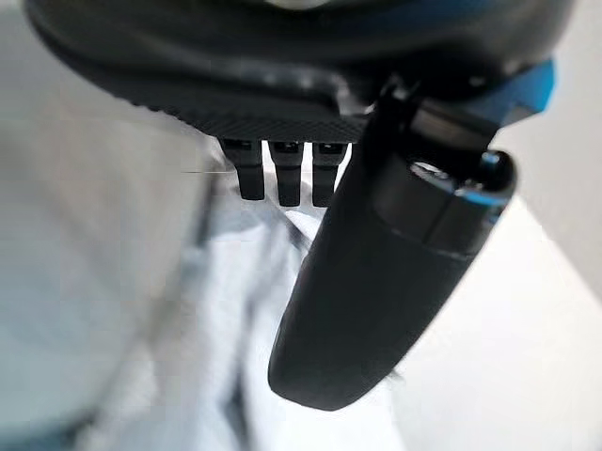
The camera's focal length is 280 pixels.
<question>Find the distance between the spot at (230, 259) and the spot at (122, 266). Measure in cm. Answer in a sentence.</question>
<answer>The distance is about 6.2 centimetres.</answer>
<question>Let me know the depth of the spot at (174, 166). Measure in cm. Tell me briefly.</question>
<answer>Looks like 15.1 centimetres.</answer>
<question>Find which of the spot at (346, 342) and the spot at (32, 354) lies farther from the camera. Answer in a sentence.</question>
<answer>That would be the spot at (32, 354).</answer>
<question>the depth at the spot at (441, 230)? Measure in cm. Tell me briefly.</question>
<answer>Depth: 5.0 centimetres.</answer>
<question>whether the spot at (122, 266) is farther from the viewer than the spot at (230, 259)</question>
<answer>No</answer>
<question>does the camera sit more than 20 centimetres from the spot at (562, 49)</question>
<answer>Yes</answer>
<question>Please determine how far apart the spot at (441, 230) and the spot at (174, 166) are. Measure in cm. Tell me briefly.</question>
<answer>14.4 centimetres</answer>
